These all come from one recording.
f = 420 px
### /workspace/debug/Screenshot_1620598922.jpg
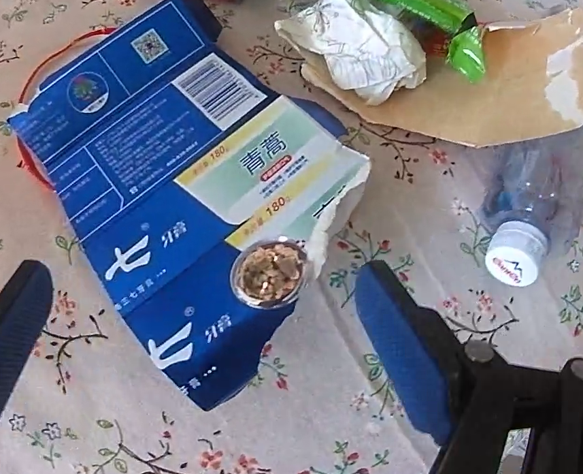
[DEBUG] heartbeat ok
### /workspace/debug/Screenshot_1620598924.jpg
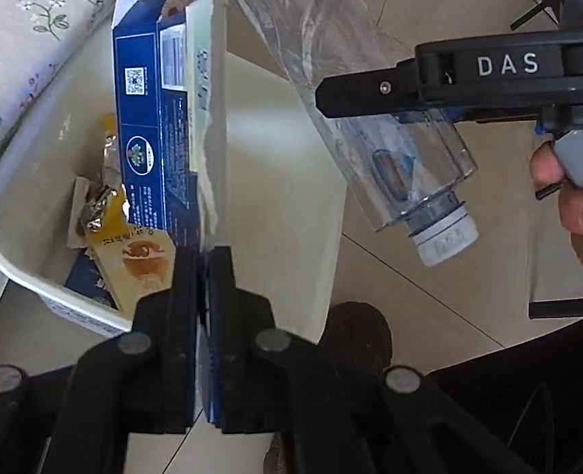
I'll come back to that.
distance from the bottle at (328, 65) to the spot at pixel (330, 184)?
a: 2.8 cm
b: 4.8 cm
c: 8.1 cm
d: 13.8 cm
d
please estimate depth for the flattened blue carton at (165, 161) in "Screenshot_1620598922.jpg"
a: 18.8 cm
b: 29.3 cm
a
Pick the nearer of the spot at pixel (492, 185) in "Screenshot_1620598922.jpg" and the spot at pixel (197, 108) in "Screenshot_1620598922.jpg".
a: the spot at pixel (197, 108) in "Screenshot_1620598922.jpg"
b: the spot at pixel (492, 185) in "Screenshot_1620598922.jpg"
a
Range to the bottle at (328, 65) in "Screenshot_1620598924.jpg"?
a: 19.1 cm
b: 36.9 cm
a
